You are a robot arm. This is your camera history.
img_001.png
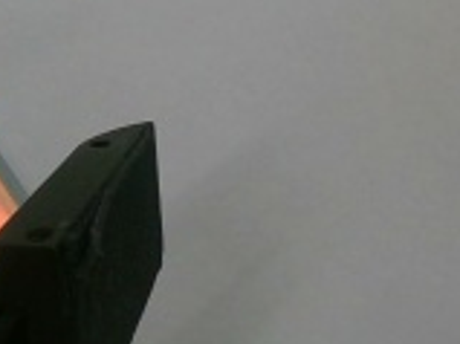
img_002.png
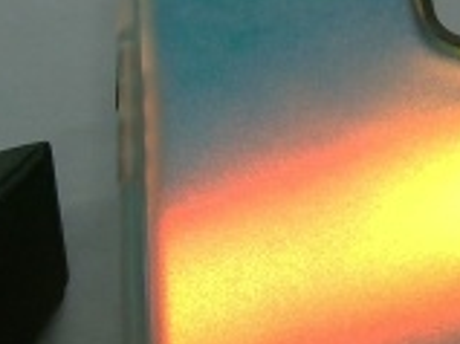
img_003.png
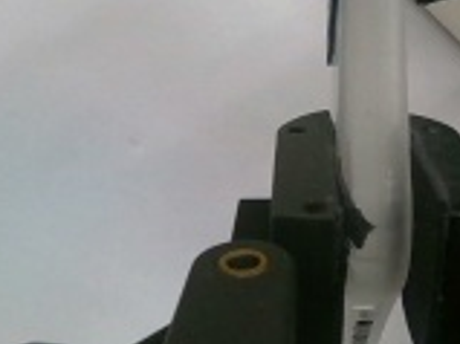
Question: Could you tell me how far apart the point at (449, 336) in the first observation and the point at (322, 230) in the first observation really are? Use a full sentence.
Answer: The distance separating the point at (449, 336) in the first observation and the point at (322, 230) in the first observation is roughly 0.048 m.

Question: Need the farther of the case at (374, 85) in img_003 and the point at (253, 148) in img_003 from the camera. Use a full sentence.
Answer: In terms of distance to the camera, between the case at (374, 85) in img_003 and the point at (253, 148) in img_003 the larger belongs to the point at (253, 148) in img_003.

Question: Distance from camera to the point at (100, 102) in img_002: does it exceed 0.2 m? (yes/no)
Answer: no

